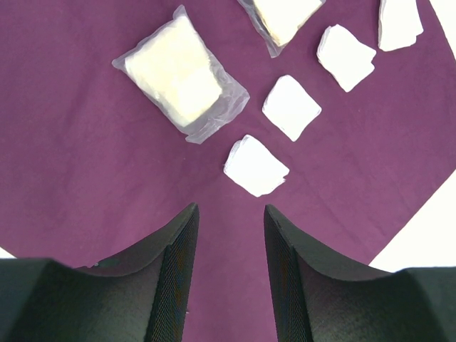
How far should the jaws open to grab the packet?
Answer:
0.081 metres.
What's the range from the camera to the packet?
Answer:
0.290 metres.
Give the true size of the packet along its longest axis.
Answer:
0.119 metres.
